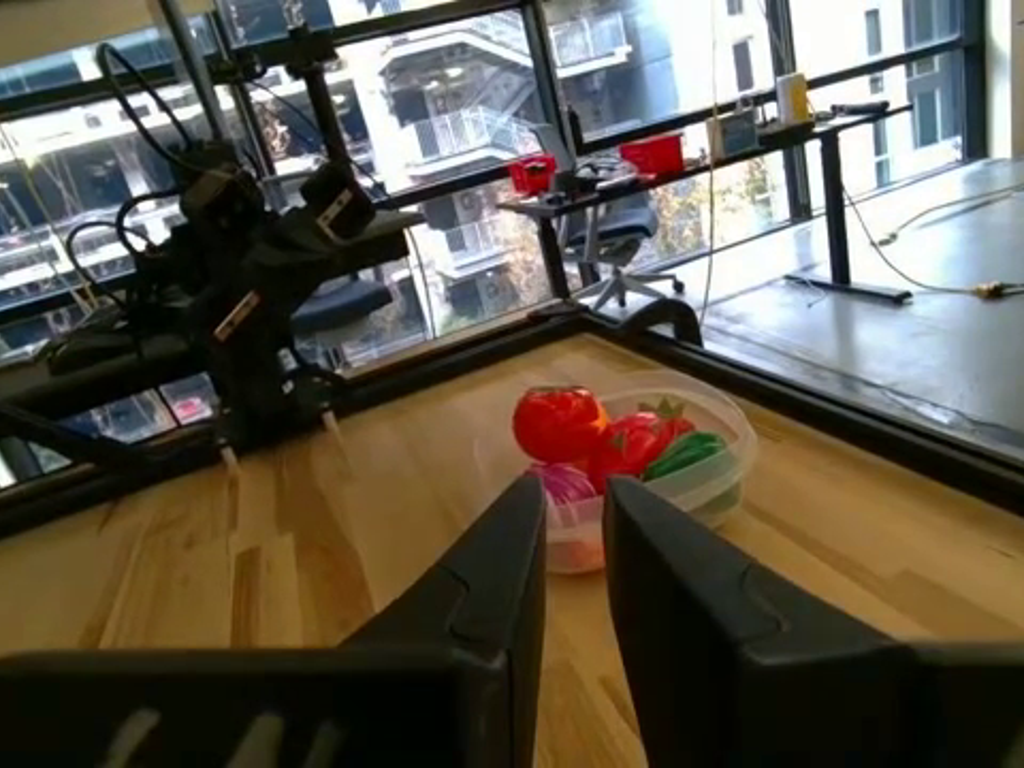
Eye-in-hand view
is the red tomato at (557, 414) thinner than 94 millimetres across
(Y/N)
Y.
